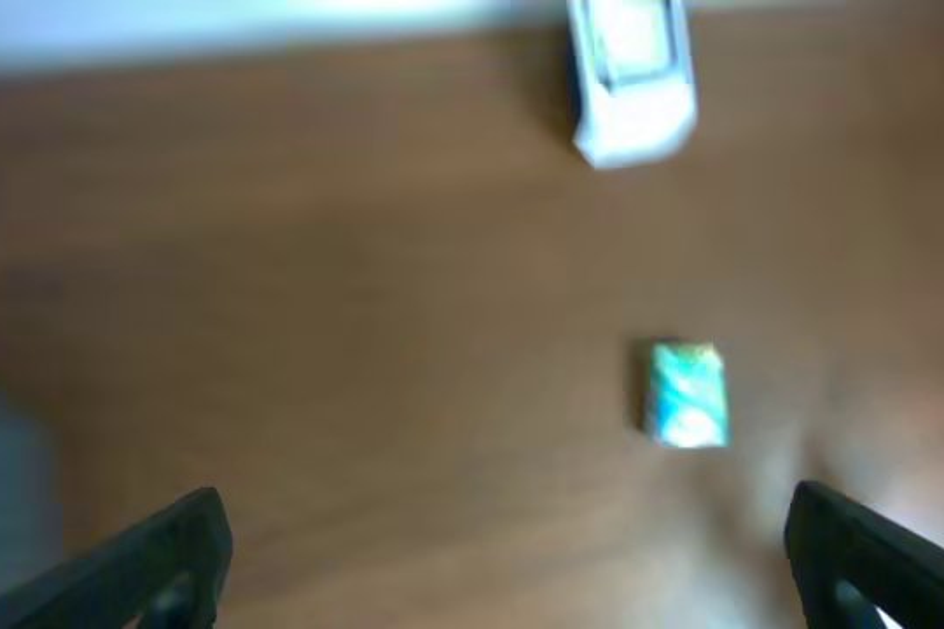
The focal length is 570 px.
If a pan meant to centre the pack went the right way but far too far, which edge of the view would the pack drift toward, left or right? Answer: Left
Tapping the pack on its left edge sends it which way, toward the centre or away from the centre of the image? Answer: Away from the centre
Once the picture is rotated 180 degrees, which would have the larger top-origin y pixel value, the pack or the scanner? Answer: The scanner
To lose sight of the scanner as quickly as possible by panning, which way should the camera go, right or left? Answer: Left
In standard image coordinates, where y grows downward, which of the pack or the scanner has the larger y value? Answer: The pack
